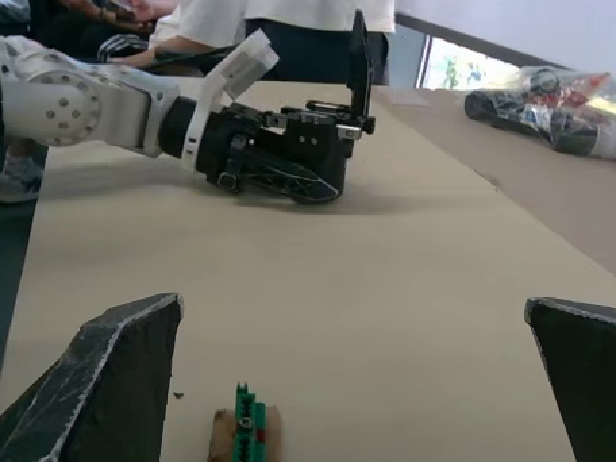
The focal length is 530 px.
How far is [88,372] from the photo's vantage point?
67 millimetres

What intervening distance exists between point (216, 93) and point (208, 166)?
0.056 meters

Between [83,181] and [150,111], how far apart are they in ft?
0.246

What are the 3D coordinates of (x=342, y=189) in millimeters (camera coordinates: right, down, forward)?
(28, -33, 433)

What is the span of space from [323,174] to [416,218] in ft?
0.271

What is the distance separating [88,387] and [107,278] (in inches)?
10.29

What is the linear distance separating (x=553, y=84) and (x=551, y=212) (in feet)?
1.026

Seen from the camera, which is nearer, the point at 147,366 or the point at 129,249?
the point at 147,366

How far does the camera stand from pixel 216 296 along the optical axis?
306mm

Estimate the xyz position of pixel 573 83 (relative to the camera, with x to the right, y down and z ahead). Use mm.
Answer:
(348, -194, 689)

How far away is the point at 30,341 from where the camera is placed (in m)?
0.258

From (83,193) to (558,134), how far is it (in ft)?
1.779

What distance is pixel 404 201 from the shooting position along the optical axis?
17.71 inches

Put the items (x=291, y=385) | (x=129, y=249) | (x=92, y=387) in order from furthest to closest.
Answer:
(x=129, y=249) → (x=291, y=385) → (x=92, y=387)

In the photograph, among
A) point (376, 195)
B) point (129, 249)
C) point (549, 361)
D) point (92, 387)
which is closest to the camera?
point (92, 387)

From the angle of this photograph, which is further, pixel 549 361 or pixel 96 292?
pixel 96 292

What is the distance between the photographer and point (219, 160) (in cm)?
41.1

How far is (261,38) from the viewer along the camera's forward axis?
40.9cm

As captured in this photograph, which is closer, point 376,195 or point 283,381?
point 283,381

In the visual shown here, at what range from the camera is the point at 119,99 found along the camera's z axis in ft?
1.319

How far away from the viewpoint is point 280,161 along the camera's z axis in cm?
41.3

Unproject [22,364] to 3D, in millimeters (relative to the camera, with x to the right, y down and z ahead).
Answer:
(-130, 61, 243)

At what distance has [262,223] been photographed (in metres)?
0.388
